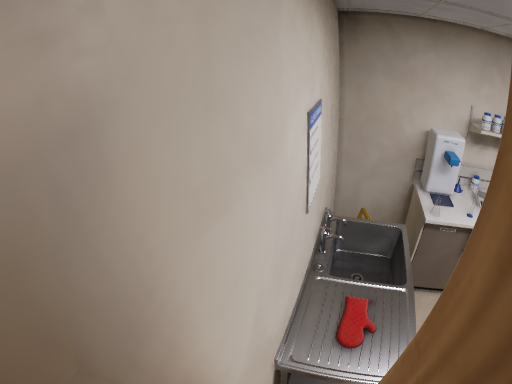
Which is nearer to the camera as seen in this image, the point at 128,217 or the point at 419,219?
the point at 128,217

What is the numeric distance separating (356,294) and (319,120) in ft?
2.942

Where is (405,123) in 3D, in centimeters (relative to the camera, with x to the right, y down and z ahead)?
(138.1, -63.3, 210.6)

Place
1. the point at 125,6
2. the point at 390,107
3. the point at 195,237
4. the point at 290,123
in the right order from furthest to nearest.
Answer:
1. the point at 390,107
2. the point at 290,123
3. the point at 195,237
4. the point at 125,6

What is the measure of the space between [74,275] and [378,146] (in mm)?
2574

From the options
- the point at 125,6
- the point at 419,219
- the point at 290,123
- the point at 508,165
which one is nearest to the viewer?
the point at 508,165

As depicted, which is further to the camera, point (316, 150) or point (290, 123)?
point (316, 150)

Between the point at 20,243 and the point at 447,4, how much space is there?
2029 millimetres

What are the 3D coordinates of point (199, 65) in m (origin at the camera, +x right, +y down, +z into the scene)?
(-0.064, -0.144, 0.271)

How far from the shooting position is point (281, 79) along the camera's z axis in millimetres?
557

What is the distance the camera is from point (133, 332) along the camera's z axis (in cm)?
21.5

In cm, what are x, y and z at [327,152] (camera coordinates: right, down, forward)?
(44.9, -24.8, 160.1)

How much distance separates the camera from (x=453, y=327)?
0.602 ft

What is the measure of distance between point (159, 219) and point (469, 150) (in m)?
2.773

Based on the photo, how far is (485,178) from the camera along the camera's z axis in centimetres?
194.1

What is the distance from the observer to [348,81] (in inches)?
84.12

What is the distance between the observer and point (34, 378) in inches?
4.23

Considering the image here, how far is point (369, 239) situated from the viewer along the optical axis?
1.813 m

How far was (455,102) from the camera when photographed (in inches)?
71.22

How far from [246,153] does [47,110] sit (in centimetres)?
32.5

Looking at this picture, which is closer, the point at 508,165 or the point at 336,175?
the point at 508,165

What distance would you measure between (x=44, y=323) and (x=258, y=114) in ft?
1.411

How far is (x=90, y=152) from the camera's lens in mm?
163
